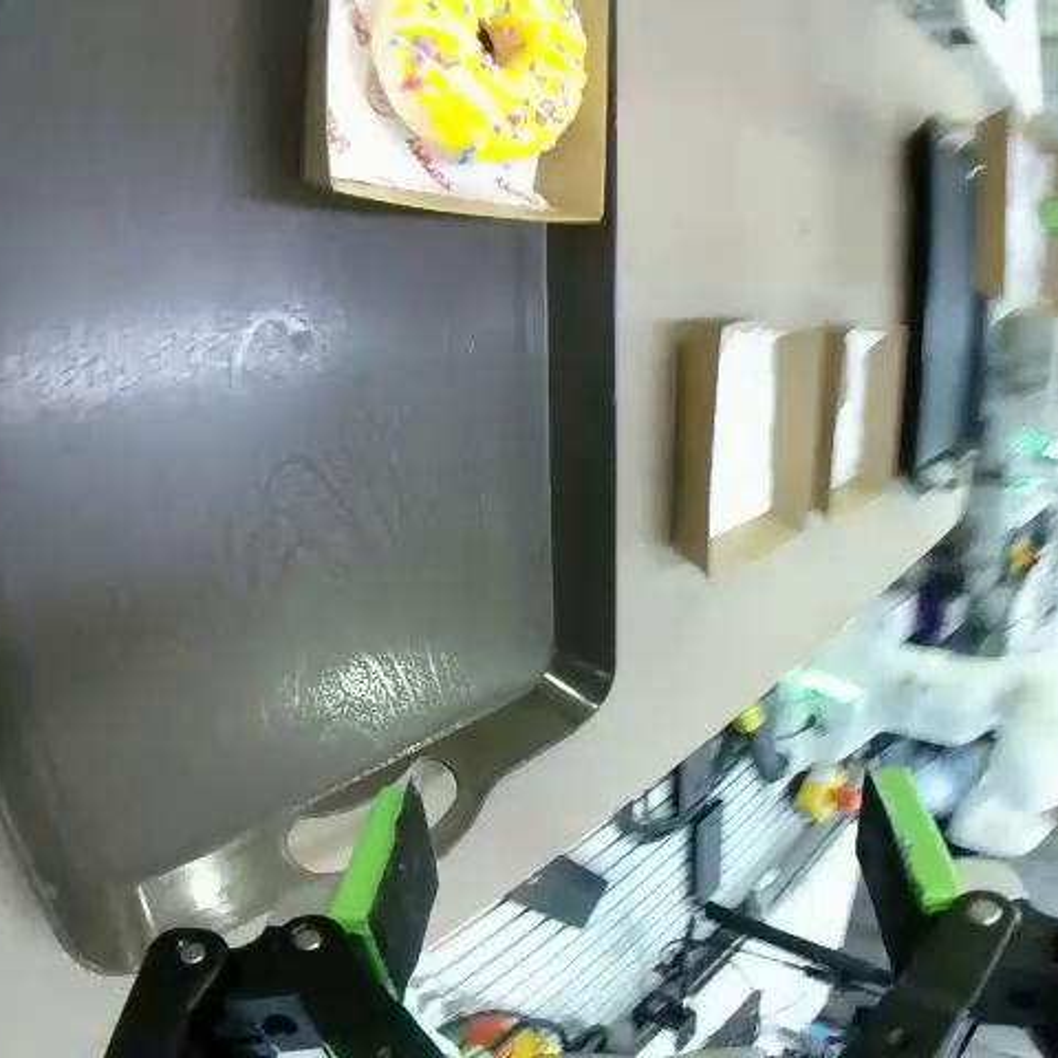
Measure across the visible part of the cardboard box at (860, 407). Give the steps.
True size: about 15.1 cm
Endpoints: (855, 505), (865, 329)
Apparent size = sqrt((865 - 855)^2 + (505 - 329)^2) = 176 px
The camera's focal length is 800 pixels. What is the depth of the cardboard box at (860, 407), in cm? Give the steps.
Depth = focal length * true size / apparent size = 800 * 15.1 / 176 = 68.6 cm
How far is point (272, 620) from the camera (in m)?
0.264
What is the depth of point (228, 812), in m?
0.258
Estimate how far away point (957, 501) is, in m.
1.045
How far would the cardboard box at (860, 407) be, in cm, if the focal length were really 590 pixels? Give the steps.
Depth = focal length * true size / apparent size = 590 * 15.1 / 176 = 50.6 cm
